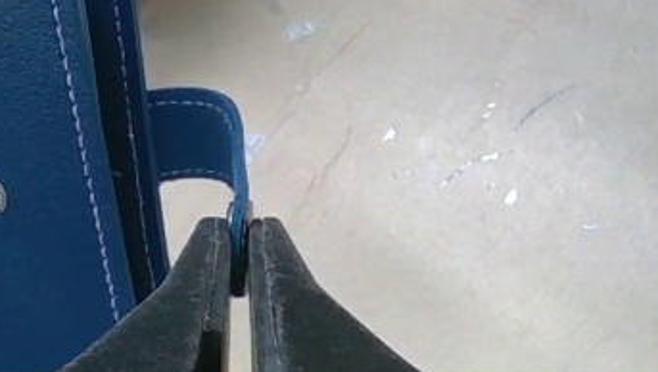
> The spot at 524,85 closer than 20 centimeters to the lens?
no
> Is it the spot at 632,342 or the spot at 18,238 that's farther from the camera? Tell me briefly.
The spot at 632,342, by depth.
> What distance separates the spot at 96,81 from the camera? Tell me briefly.
Close to 14.5 centimeters.
> what depth is the spot at 647,25 at
Tell me briefly.
Maybe 37.1 centimeters.
> Which sits further from the lens, the spot at 50,192 or the spot at 352,334? Tell me briefly.
The spot at 50,192, I'd say.
> What distance separates the spot at 96,81 from the spot at 352,334? Tell me briefly.
approx 7.7 centimeters
